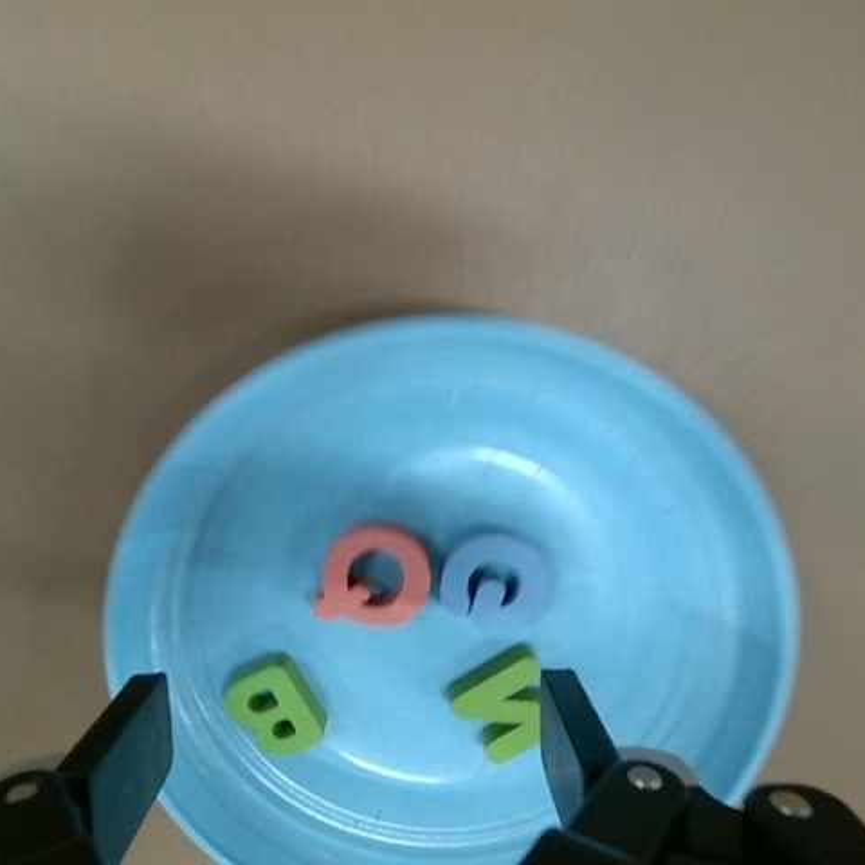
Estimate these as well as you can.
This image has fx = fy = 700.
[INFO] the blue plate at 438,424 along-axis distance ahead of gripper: 1.8 inches
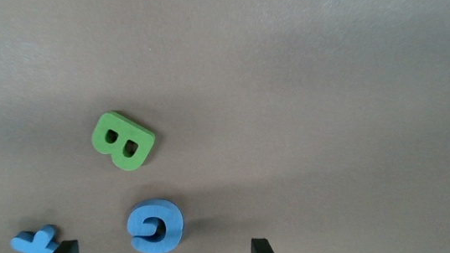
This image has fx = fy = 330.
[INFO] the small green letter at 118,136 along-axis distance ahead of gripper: 0.6 inches
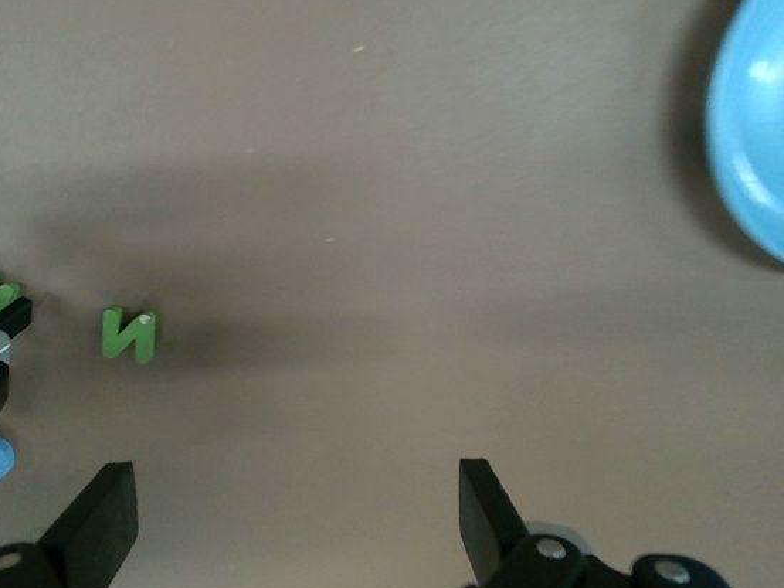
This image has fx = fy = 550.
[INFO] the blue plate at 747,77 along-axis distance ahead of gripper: 5.2 inches
